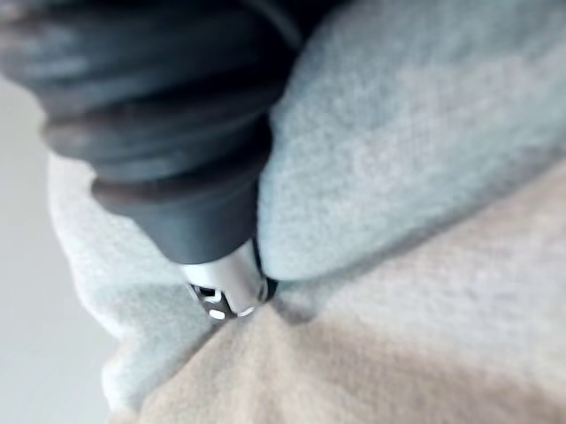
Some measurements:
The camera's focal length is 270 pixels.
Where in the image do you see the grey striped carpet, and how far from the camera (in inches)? I can't tell, because I don't see any grey striped carpet.
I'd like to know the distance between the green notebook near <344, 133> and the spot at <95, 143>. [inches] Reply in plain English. I can't tell, because I don't see any green notebook.
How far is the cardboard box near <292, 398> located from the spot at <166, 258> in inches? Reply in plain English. I can't find the cardboard box in this picture.
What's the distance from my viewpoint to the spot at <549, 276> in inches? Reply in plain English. From the lens, the spot at <549, 276> is about 1.6 inches away.
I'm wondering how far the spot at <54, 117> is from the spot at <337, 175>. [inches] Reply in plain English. A string stretched from the spot at <337, 175> to the spot at <54, 117> would measure 2.6 inches.
